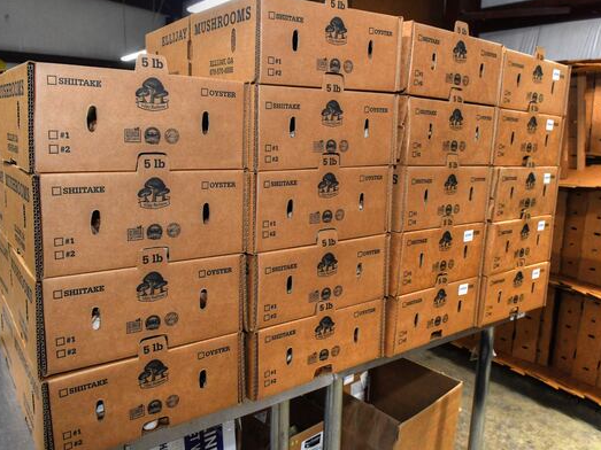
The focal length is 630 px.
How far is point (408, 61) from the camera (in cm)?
133.1
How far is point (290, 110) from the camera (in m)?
1.173
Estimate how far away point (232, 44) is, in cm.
117.3
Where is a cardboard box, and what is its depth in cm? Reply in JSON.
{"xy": [116, 117], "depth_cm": 101.2}
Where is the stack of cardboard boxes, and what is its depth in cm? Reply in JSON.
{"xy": [522, 185], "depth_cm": 165.6}
